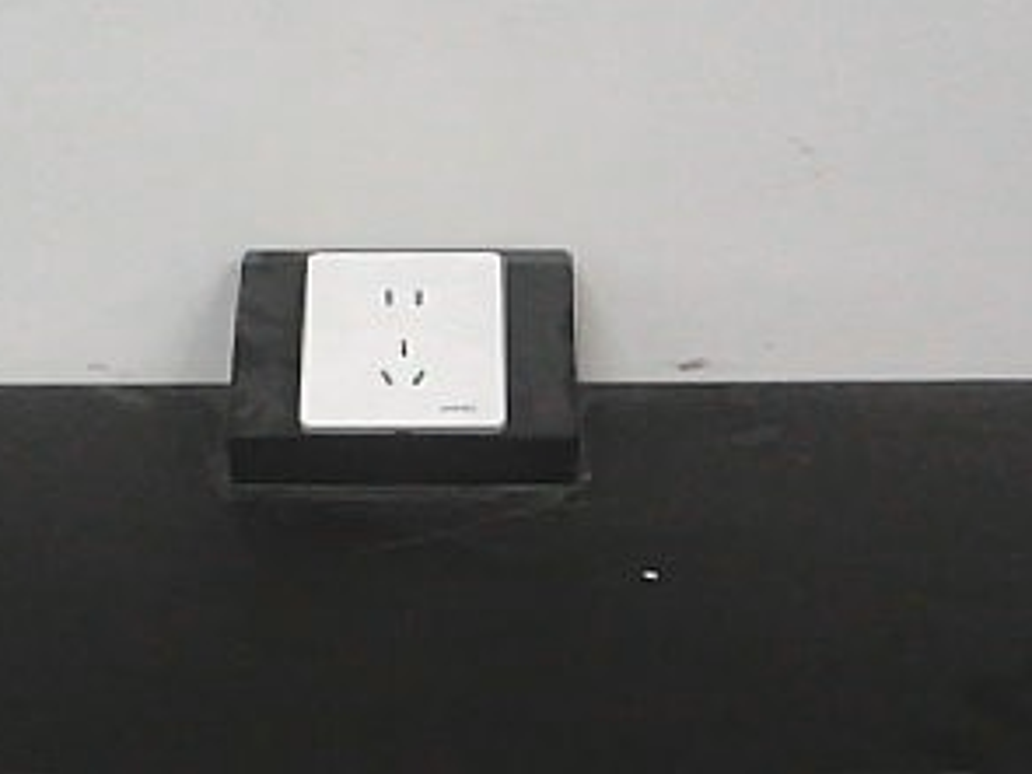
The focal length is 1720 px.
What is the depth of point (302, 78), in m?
0.73
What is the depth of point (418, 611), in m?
0.65
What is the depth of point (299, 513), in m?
0.71
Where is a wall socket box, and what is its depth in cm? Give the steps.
Location: (390, 365)
Edges: (232, 367), (575, 367)
Span in pixels = 575 − 232 = 343 px
True span ≈ 14.6 cm
Depth = focal length × true span / span in pixels = 1720 × 14.6 / 343 = 73.2 cm
